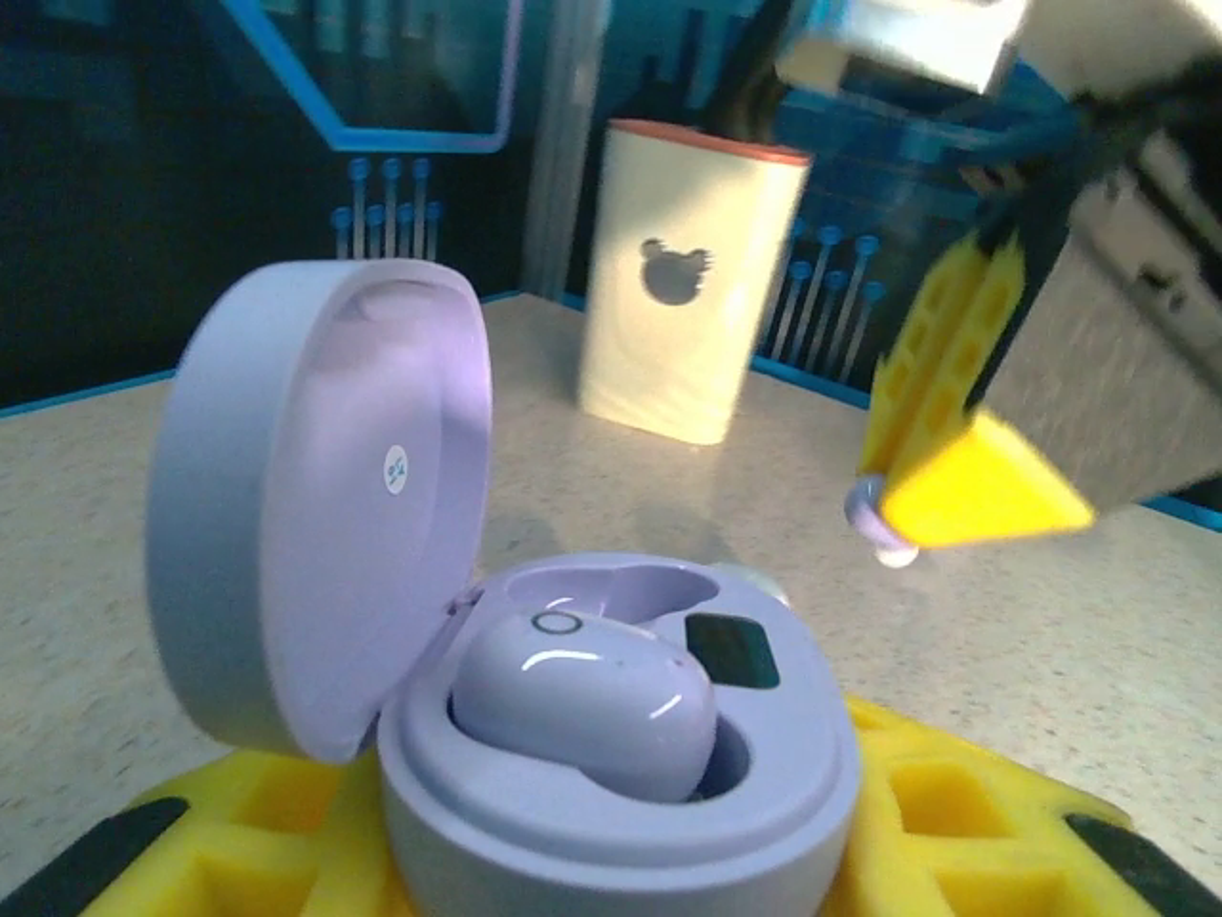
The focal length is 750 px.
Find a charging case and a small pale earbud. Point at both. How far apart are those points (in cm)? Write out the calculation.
Charging case: pixel (319, 472), depth: about 6.6 cm
Small pale earbud: pixel (596, 696), depth: about 5.3 cm
Difference across the image: about 3.0 cm
Depth difference = 6.6 - 5.3 = 1.3 cm
Total distance = sqrt(difference across the image^2 + depth difference^2) = sqrt(3.0^2 + 1.3^2) = 3.3 cm
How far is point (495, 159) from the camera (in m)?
0.76
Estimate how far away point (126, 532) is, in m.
0.35
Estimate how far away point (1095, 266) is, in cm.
13.2
